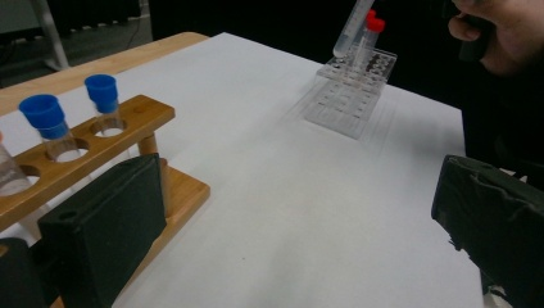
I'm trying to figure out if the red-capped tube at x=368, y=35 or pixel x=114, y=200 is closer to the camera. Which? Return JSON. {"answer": "pixel x=114, y=200"}
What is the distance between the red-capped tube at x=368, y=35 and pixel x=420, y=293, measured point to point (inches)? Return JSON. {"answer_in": 12.3}
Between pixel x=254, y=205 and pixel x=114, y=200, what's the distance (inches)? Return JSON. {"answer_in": 8.0}
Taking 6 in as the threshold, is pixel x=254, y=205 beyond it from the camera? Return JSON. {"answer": true}
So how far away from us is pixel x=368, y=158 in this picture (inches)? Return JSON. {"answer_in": 13.7}
